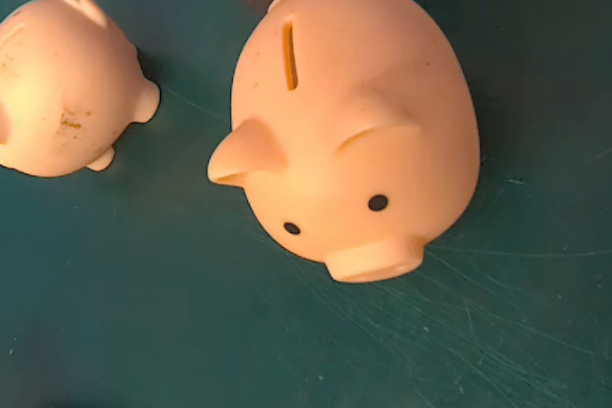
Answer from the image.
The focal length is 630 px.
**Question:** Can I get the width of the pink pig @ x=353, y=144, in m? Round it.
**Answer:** Around 0.11 m

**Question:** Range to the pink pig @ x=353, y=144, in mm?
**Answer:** Around 225 mm

